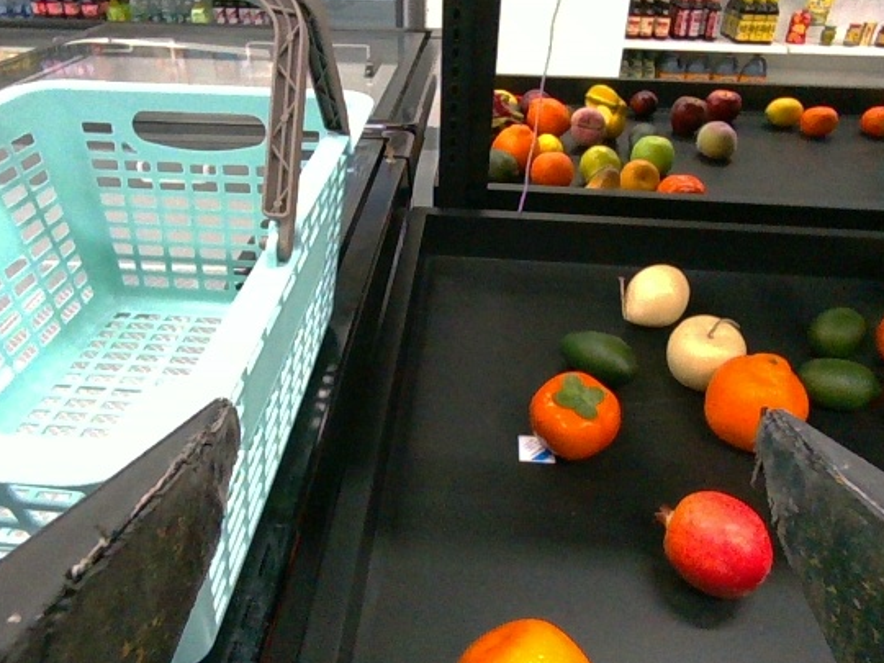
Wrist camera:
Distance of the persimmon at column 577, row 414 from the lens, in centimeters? 62.0
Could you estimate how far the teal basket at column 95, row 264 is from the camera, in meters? 0.551
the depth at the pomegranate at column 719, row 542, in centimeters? 49.8
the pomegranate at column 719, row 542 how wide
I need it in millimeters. 79
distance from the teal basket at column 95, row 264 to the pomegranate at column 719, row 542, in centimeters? 55.3
